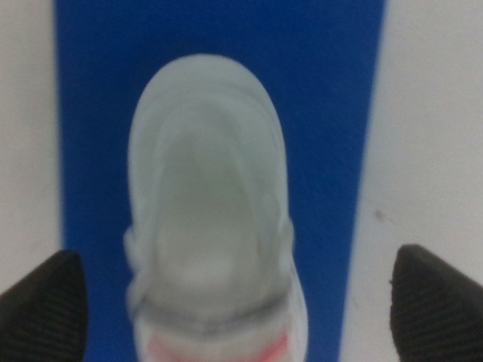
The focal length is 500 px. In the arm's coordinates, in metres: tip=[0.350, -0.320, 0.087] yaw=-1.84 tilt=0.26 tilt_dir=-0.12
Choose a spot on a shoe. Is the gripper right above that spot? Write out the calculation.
Shoe: at (210, 218)
Where the gripper would land: (241, 237)
Error right in the image ~ -0.010 m
Error up in the image ~ 0.008 m
Image right, in the arm's axes = (cos(yaw), sin(yaw)) = (cos(-1.84), sin(-1.84)) = (-0.266, -0.964)
Image up, in the arm's axes = (-sin(yaw), cos(yaw)) = (0.964, -0.266)
Move = error right * image right + error up * image up = -0.010 * (-0.266, -0.964) + 0.008 * (0.964, -0.266) = (0.010, 0.008) m
Goal = tip + move = (0.350, -0.320) + (0.010, 0.008) = (0.360, -0.312) m
Distance to move = sqrt(0.010**2 + 0.008**2) = 0.013 m
Lined up (within 0.02 m)? 0.013 < 0.02, so yes
